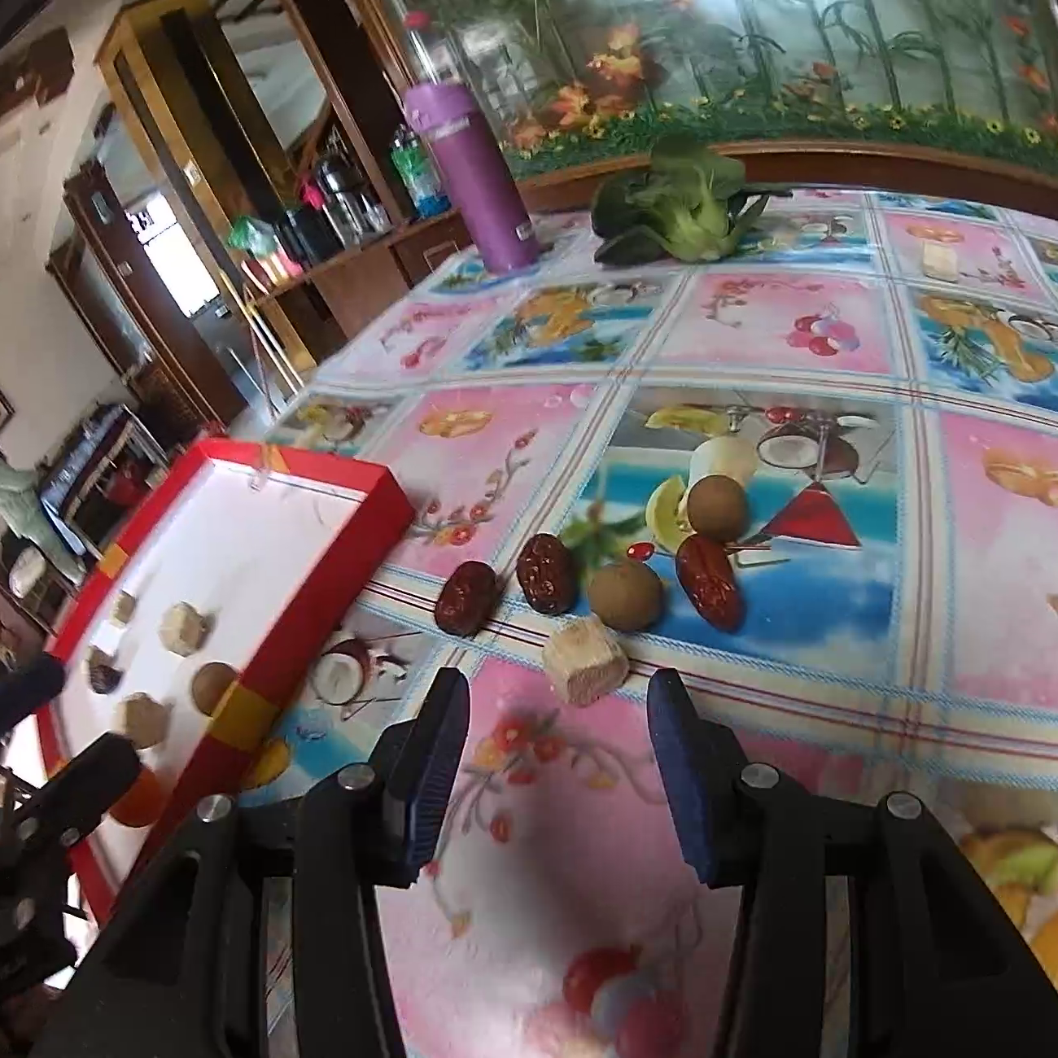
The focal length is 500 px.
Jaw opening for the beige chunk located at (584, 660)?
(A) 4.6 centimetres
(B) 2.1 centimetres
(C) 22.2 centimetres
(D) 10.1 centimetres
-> (B)
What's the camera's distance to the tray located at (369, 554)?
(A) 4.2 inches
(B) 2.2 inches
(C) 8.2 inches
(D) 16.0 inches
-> (C)
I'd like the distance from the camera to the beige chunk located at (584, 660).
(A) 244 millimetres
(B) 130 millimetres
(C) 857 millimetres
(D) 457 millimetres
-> (B)
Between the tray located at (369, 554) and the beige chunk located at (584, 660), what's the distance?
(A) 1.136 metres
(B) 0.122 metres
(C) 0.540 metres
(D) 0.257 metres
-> (B)
